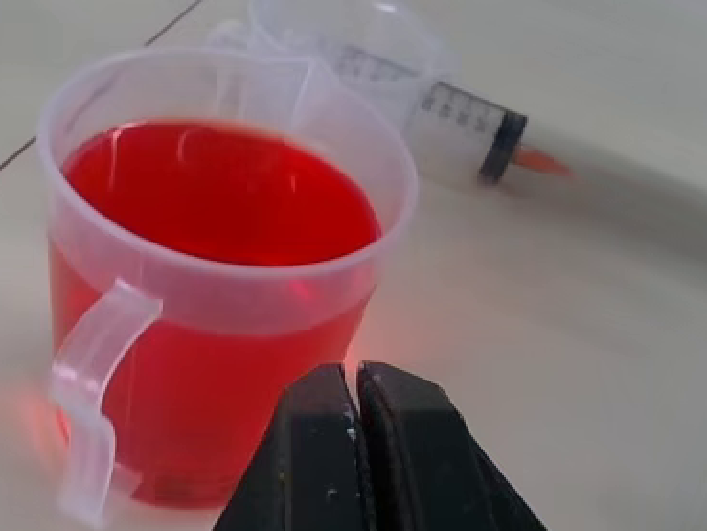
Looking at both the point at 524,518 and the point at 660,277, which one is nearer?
the point at 524,518

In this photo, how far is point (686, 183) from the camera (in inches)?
17.82

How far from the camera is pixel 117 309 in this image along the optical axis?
6.31 inches

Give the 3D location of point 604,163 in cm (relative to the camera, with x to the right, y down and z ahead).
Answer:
(13.8, -5.5, 43.9)

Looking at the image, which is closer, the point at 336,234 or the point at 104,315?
the point at 104,315

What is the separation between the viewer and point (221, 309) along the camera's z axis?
0.170 metres

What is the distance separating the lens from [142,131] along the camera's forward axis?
212 millimetres

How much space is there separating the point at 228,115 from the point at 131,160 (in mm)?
34

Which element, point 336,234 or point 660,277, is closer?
point 336,234

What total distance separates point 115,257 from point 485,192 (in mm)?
251

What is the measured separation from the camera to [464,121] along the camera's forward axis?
0.375 meters

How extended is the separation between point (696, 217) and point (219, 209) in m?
0.297

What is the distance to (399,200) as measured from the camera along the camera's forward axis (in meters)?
0.203

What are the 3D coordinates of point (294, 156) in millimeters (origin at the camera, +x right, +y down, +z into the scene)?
(-18, -32, 228)

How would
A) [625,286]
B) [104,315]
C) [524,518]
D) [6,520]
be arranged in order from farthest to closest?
1. [625,286]
2. [6,520]
3. [104,315]
4. [524,518]

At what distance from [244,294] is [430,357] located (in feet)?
0.449

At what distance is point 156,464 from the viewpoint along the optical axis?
0.213 m

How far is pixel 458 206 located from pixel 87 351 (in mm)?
244

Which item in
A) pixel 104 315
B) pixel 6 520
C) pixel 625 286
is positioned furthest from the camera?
pixel 625 286

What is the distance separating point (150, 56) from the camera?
207mm

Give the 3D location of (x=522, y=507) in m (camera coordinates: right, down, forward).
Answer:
(0.015, 0.022, 0.068)

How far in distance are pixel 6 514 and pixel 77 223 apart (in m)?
0.094

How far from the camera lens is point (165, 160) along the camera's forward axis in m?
0.220
